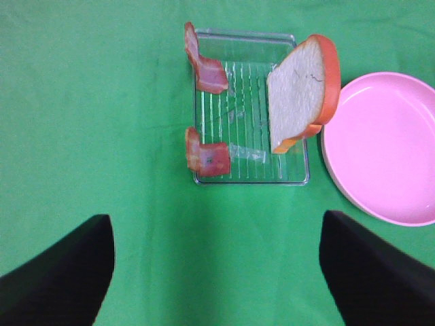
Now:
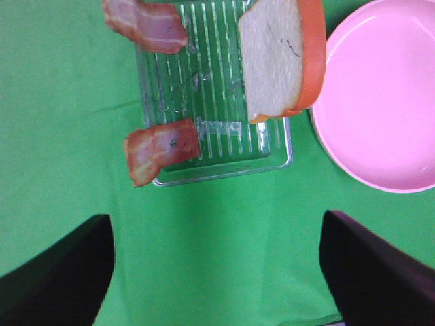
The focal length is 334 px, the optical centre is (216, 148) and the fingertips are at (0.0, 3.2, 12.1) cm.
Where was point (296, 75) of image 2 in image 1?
[318, 95]
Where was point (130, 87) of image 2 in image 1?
[178, 114]
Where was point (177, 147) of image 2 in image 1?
[212, 163]
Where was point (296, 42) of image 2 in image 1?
[318, 73]
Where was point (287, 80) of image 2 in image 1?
[310, 102]
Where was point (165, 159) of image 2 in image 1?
[202, 170]
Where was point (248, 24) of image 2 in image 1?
[276, 76]
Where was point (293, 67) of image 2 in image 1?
[316, 90]
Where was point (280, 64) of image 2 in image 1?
[304, 93]
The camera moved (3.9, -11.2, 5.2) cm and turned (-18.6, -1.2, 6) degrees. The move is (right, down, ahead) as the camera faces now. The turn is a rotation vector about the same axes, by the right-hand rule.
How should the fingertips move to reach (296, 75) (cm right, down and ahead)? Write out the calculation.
In image 1: (318, 95)
Lens distortion: small
Without the rotation = (318, 95) rotated by (18.6, 1.2, -6) degrees = (326, -40)
Parallax in y = -40 - 75 = -115 px
Pixels from centre = -40 - 148 = -188 px
Depth = (focal length × move down - pixels from centre × move ahead) / parallax = (334 × (-11.2) - (-188) × 5.2) / (-115) = (-3740.8 - (-977.6)) / (-115) = -2763.2 / (-115) = 24.0 cm
Right of the camera = (x - centre x) × depth / focal length = (296 - 216) × 24.0 / 334 = 5.7 cm
Down from the camera = (y - centre y) × depth / focal length = (75 - 148) × 24.0 / 334 = -5.2 cm
From the fingertips = (right, down, depth) - fingertips = (5.7, -5.2, 24.0) - (0.0, 3.2, 12.1) = (5.7, -8.4, 11.9) cm
Between the fingers? no
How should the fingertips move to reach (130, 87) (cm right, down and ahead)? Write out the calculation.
In image 1: (178, 114)
Lens distortion: small
Without the rotation = (178, 114) rotated by (18.6, 1.2, -6) degrees = (172, 1)
Parallax in y = 1 - 87 = -86 px
Pixels from centre = 1 - 148 = -147 px
Depth = (focal length × move down - pixels from centre × move ahead) / parallax = (334 × (-11.2) - (-147) × 5.2) / (-86) = (-3740.8 - (-764.4)) / (-86) = -2976.4 / (-86) = 34.6 cm
Right of the camera = (x - centre x) × depth / focal length = (130 - 216) × 34.6 / 334 = -8.9 cm
Down from the camera = (y - centre y) × depth / focal length = (87 - 148) × 34.6 / 334 = -6.3 cm
From the fingertips = (right, down, depth) - fingertips = (-8.9, -6.3, 34.6) - (0.0, 3.2, 12.1) = (-8.9, -9.5, 22.5) cm
Between the fingers? no
